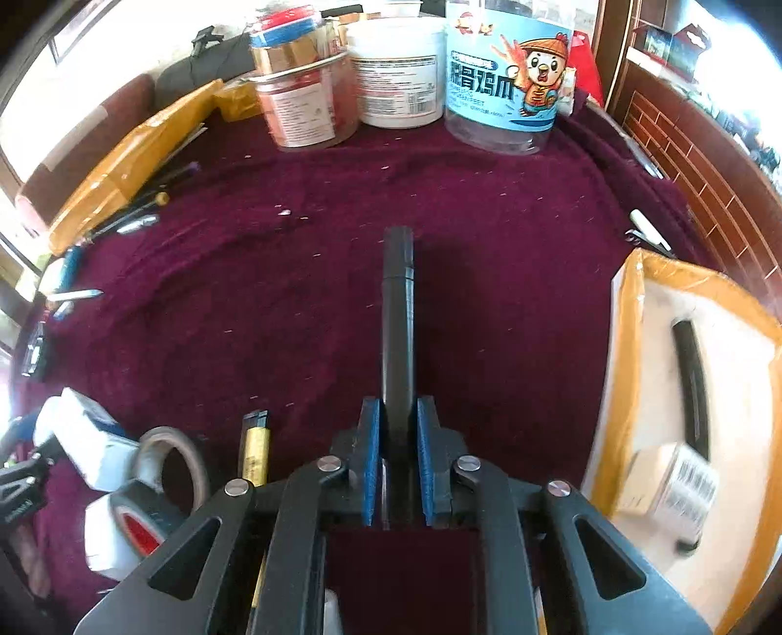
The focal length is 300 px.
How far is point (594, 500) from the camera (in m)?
0.087
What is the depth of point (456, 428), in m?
0.125
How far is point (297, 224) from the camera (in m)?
0.183
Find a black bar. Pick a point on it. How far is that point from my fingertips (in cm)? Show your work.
Where the fingertips would meet: pixel (395, 412), depth ≈ 12.9 cm
Black bar: pixel (397, 442), depth ≈ 10.9 cm
Ahead = object depth - fingertip depth = 10.9 - 12.9 = -2.0 cm
Right of the fingertips ≈ 0.1 cm
Down from the fingertips ≈ 0.6 cm
Distance = √(ahead² + right² + down²) = √((-2.0)² + 0.1² + 0.6²) = 2.1 cm
